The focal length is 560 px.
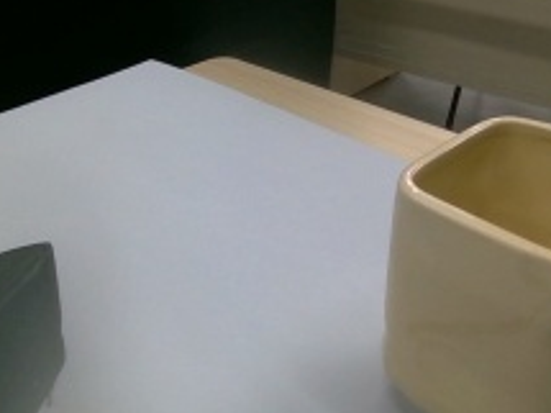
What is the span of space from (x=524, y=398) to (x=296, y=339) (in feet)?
0.393

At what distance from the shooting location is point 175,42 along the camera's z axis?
3.528 feet

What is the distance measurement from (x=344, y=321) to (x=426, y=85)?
1.954 meters

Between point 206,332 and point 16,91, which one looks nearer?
point 206,332

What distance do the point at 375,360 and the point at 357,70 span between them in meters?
1.897

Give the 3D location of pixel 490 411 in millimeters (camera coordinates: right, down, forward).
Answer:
(79, 76, 202)

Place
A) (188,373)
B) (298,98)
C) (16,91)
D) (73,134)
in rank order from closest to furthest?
(188,373) → (73,134) → (298,98) → (16,91)

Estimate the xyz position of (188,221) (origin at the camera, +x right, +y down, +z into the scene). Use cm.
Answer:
(-5.9, 1.1, 37.4)

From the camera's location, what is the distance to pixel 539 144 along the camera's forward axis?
0.753 feet

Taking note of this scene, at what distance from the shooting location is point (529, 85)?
1408 millimetres

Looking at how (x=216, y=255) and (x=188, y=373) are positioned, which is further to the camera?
(x=216, y=255)

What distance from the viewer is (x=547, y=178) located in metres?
0.234

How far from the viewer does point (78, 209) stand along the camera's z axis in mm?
394

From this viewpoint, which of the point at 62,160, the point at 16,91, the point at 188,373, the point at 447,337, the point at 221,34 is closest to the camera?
the point at 447,337

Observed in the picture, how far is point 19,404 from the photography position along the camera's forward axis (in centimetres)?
7.5

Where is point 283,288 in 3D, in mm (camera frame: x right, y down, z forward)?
(4, 47, 315)

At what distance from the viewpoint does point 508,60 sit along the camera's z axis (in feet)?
4.655

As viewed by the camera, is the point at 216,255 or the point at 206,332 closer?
the point at 206,332

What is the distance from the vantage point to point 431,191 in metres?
0.220

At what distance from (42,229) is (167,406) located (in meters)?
0.182

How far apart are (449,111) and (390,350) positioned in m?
1.822

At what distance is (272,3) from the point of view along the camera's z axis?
122.4cm

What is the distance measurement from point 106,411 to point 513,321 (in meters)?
0.181
